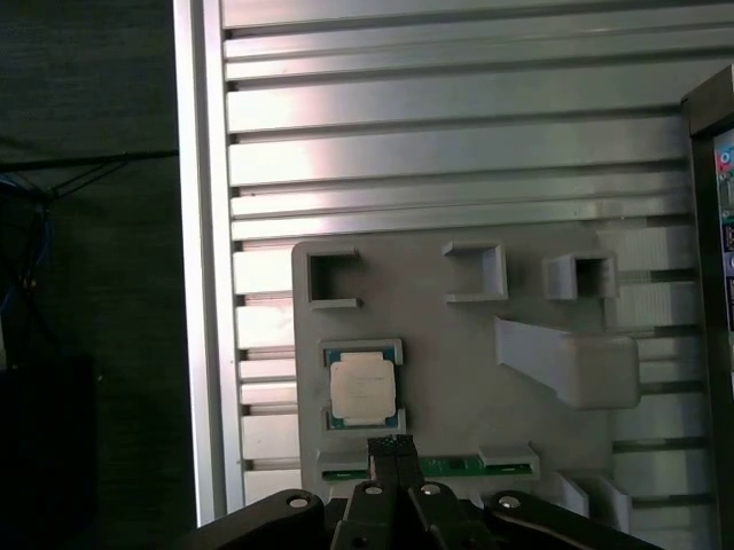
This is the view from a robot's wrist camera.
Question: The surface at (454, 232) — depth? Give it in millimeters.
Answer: 328 millimeters

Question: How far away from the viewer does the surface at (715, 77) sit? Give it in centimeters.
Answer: 28 centimeters

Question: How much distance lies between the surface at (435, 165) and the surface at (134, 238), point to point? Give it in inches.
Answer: 43 inches

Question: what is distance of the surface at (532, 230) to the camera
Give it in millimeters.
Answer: 323 millimeters

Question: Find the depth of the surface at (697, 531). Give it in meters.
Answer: 0.32 meters

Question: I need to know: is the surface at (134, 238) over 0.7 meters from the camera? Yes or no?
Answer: yes

